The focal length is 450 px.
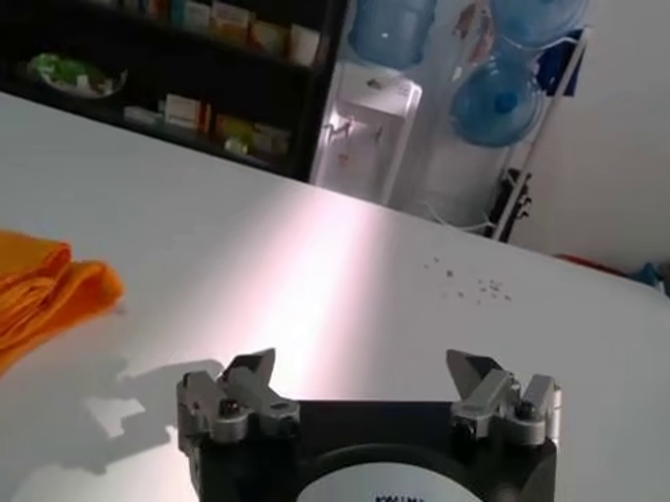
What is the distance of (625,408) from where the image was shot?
38.2 cm

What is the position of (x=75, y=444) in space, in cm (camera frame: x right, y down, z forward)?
(-13.9, 10.3, 23.9)

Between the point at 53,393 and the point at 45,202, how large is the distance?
0.840 feet

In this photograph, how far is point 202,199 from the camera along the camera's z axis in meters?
0.53

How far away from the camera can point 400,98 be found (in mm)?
1459

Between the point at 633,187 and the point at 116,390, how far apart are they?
6.937ft

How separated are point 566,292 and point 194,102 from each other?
1676 millimetres

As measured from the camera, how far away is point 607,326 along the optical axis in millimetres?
506

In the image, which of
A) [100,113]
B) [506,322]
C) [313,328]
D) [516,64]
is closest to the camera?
[313,328]

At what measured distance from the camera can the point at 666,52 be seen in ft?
5.28

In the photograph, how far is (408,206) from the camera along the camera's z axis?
1932mm

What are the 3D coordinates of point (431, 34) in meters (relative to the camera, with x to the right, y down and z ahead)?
(0.327, -0.728, 1.499)

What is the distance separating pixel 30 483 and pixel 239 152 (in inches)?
63.37

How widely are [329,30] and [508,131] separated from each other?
70.8 cm

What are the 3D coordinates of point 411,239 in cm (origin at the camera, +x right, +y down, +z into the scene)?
(10.0, -1.5, 58.3)

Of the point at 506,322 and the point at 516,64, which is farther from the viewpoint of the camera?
the point at 516,64

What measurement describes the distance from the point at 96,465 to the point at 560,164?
1.98 m

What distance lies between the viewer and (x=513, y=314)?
0.48 meters

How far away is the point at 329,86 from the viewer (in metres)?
1.63

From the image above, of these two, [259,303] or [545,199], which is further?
[545,199]

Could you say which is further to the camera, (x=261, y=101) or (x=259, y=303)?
(x=261, y=101)

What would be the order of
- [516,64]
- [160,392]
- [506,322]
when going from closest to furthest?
1. [160,392]
2. [506,322]
3. [516,64]

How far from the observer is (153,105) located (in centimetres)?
193.9
